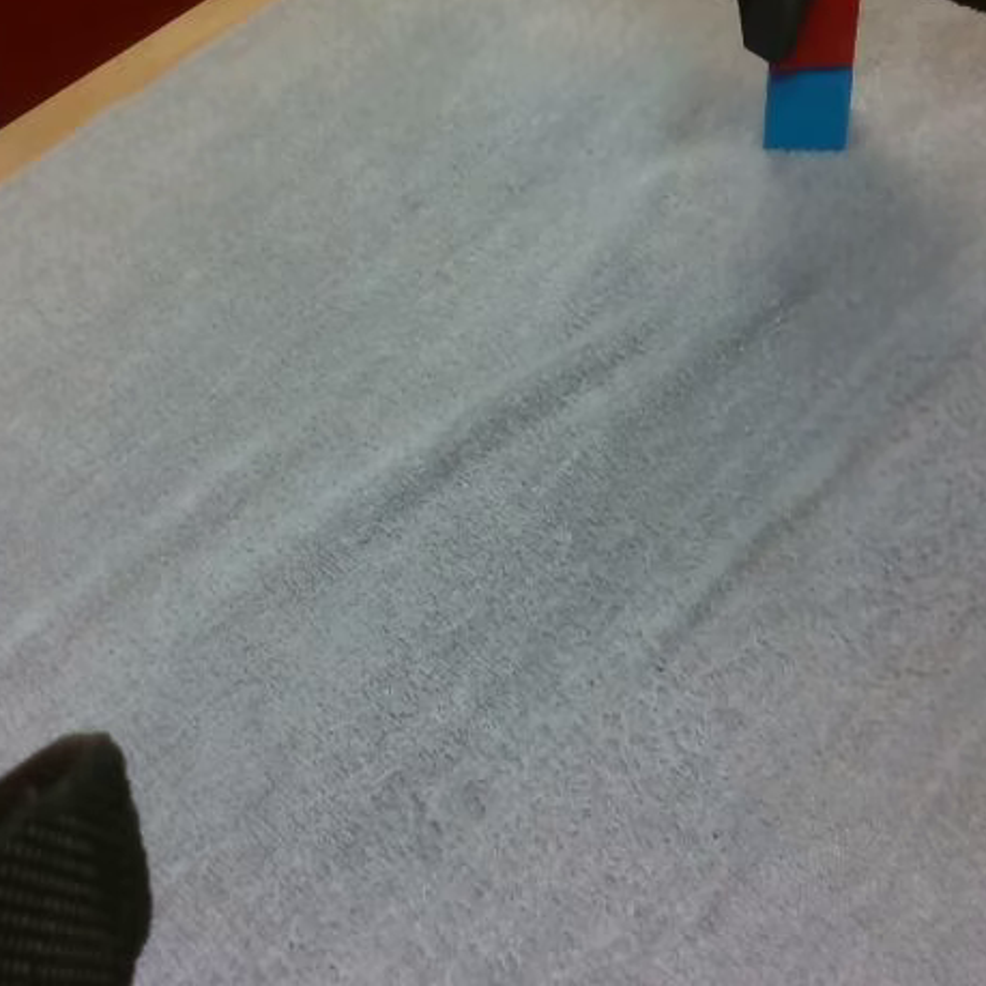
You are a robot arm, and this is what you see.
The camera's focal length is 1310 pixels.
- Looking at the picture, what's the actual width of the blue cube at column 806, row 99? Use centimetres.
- approx. 3.8cm
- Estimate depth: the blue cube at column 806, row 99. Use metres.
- approx. 0.613m
